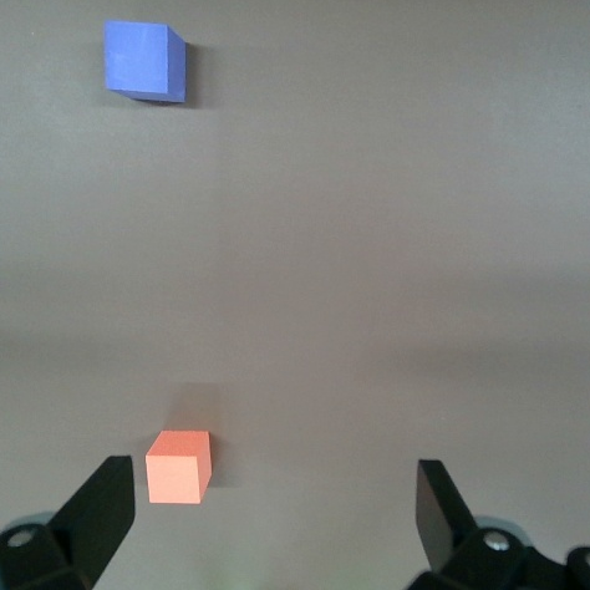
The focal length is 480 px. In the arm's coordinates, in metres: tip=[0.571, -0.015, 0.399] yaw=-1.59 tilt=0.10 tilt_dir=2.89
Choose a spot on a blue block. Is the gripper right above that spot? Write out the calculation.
Blue block: pixel (143, 54)
Where the gripper would land: (307, 270)
Gap right in the image ≈ -0.149 m
Gap up in the image ≈ 0.218 m
Image right, in the arm's axes = (cos(yaw), sin(yaw)) = (cos(-1.59), sin(-1.59)) = (-0.019, -1.000)
Image up, in the arm's axes = (-sin(yaw), cos(yaw)) = (1.000, -0.019)
Move = gap right × image right + gap up × image up = -0.149 × (-0.019, -1.000) + 0.218 × (1.000, -0.019) = (0.221, 0.145) m
Goal = tip + move = (0.571, -0.015) + (0.221, 0.145) = (0.792, 0.130) m
Length of the move = √(0.221² + 0.145²) = 0.264 m
Lined up (within 0.02 m)? 0.264 ≥ 0.02, so no
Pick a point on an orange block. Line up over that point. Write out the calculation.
Orange block: pixel (177, 458)
Where the gripper would land: (307, 270)
Gap right in the image ≈ -0.151 m
Gap up in the image ≈ -0.210 m
Image right, in the arm's axes = (cos(yaw), sin(yaw)) = (cos(-1.59), sin(-1.59)) = (-0.019, -1.000)
Image up, in the arm's axes = (-sin(yaw), cos(yaw)) = (1.000, -0.019)
Move = gap right × image right + gap up × image up = -0.151 × (-0.019, -1.000) + (-0.210) × (1.000, -0.019) = (-0.207, 0.155) m
Goal = tip + move = (0.571, -0.015) + (-0.207, 0.155) = (0.364, 0.140) m
Length of the move = √((-0.207)² + 0.155²) = 0.259 m
Lined up before moving (within 0.02 m)? 0.259 ≥ 0.02, so no
